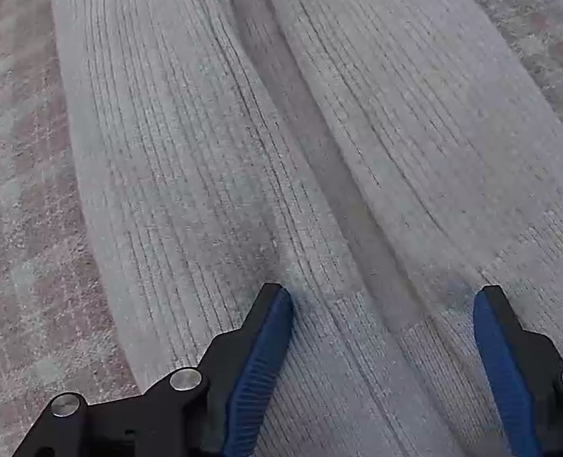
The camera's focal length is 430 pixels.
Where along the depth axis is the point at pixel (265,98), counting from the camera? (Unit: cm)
14.6 cm.
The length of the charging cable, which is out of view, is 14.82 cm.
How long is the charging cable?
The charging cable is 14.82 cm long.
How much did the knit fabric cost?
The photo can't show what the knit fabric cost.
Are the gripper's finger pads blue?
Yes, the gripper's finger pads are blue.
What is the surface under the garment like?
A plaid or checked fabric.
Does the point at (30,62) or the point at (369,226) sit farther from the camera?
The point at (30,62).
